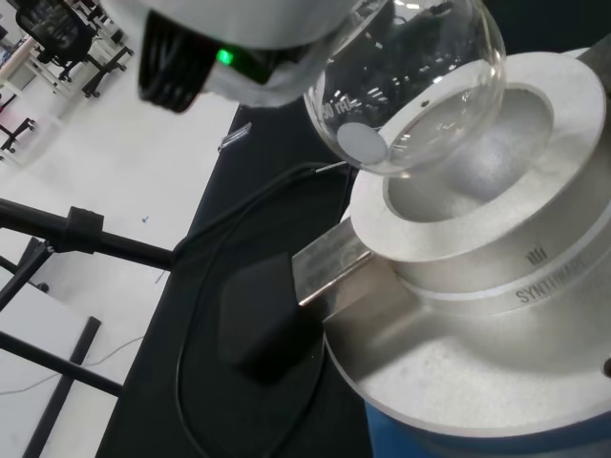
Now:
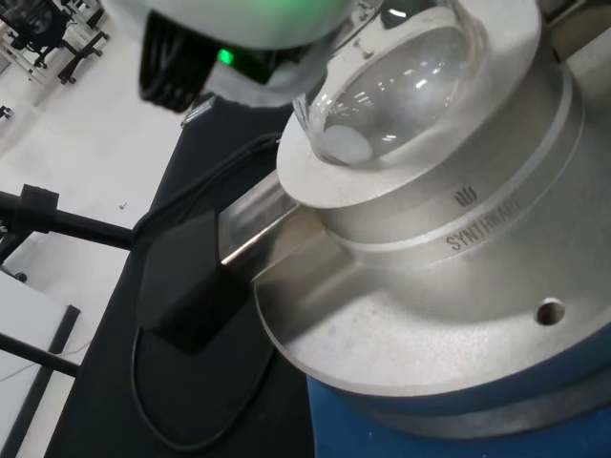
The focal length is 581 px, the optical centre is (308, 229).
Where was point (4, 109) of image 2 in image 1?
[28, 121]
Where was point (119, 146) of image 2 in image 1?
[142, 160]
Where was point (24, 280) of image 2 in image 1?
[46, 290]
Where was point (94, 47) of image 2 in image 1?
[119, 62]
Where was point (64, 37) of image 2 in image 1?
[89, 52]
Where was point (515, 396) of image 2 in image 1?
[582, 440]
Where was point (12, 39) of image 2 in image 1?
[39, 53]
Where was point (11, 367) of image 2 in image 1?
[35, 378]
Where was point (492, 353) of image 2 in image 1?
[563, 401]
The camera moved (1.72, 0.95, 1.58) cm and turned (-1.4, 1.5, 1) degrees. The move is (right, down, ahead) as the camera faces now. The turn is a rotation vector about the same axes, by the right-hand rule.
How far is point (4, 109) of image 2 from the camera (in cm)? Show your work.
Same point in image 1: (28, 121)
Lens distortion: small
Corrected for the turn = (28, 121) rotated by (1.4, -1.5, -1) degrees = (6, 110)
Parallax in x = 6 - 4 = 2 px, too small to triangulate
Depth ≈ 503.7 cm
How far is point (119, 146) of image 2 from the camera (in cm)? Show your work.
Same point in image 1: (142, 160)
Lens distortion: small
Corrected for the turn = (142, 160) rotated by (1.4, -1.5, -1) degrees = (124, 148)
Parallax in x = 124 - 119 = 5 px, too small to triangulate
Depth ≈ 304.3 cm
